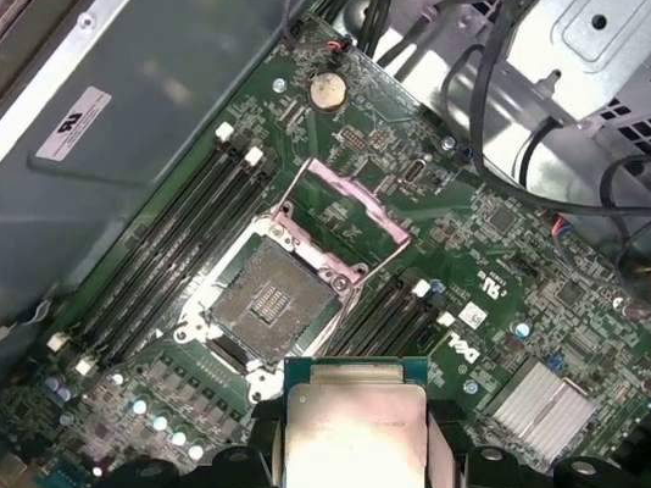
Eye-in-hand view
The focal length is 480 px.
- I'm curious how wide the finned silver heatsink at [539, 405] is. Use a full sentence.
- The real width of the finned silver heatsink at [539, 405] is roughly 4.8 centimeters.
